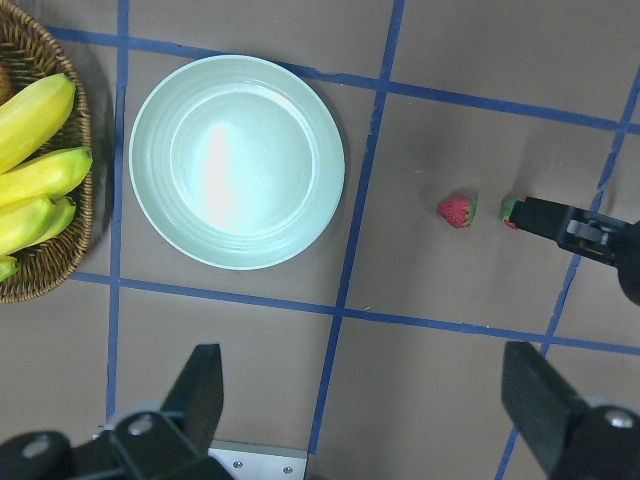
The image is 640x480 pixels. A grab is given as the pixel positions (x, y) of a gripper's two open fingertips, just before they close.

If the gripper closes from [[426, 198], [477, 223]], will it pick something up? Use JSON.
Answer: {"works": false, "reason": "blocked"}

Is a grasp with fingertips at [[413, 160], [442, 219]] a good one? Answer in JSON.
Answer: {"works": false, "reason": "finger_hits_object"}

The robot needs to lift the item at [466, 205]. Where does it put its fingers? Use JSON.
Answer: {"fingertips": [[445, 189], [468, 228]]}

